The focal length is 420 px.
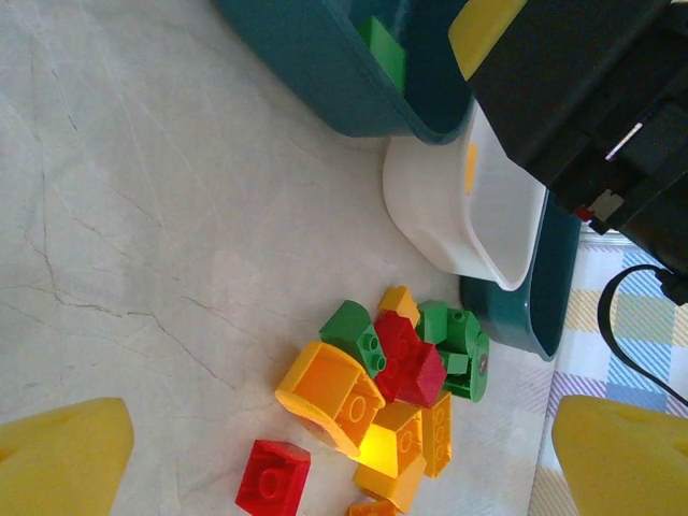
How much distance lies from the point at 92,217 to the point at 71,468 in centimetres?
10.2

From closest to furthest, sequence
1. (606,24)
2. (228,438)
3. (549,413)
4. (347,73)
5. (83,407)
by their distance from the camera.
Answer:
(83,407) < (606,24) < (347,73) < (228,438) < (549,413)

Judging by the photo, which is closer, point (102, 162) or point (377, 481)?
point (102, 162)

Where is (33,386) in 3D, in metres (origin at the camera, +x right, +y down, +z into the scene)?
(-0.102, 0.043, 0.141)

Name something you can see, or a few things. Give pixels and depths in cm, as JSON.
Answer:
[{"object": "white container", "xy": [463, 204], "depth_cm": 24.0}]

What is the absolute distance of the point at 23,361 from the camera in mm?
138

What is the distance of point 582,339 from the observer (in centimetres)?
81.9

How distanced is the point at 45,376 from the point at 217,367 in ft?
0.231

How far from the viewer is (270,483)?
20.7cm

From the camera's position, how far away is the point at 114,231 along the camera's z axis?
15.8 centimetres

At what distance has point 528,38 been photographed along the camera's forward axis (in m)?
0.138

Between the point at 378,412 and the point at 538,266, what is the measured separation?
34.3 cm

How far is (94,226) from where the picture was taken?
0.498 ft

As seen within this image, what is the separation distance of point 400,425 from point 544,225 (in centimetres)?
38.3

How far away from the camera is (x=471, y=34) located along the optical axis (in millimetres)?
152

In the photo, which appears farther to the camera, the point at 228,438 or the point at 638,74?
the point at 228,438

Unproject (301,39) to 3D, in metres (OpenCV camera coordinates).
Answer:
(-0.014, -0.088, 0.167)

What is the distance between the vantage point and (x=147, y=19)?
161mm
